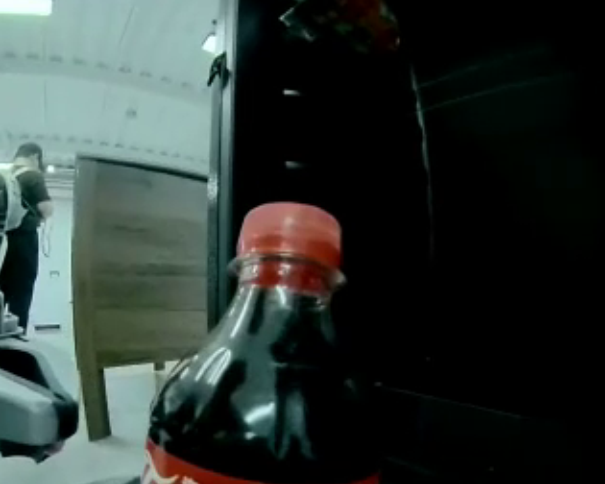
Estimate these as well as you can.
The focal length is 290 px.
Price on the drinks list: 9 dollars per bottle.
Which one is more distant from the lens: the spot at pixel column 175, row 206 or the spot at pixel column 66, row 275? Answer: spot at pixel column 66, row 275
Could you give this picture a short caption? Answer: Close-up in a bright room with a dark side
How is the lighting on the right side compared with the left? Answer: Much darker on the right
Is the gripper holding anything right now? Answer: It's not clear, but a red-capped bottle of dark liquid is right in front of the camera.
How far is the wooden panel at pixel column 135, row 285 from me, looking through this camera (inches)? Digits only. Answer: 26.5
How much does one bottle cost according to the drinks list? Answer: 9 dollars
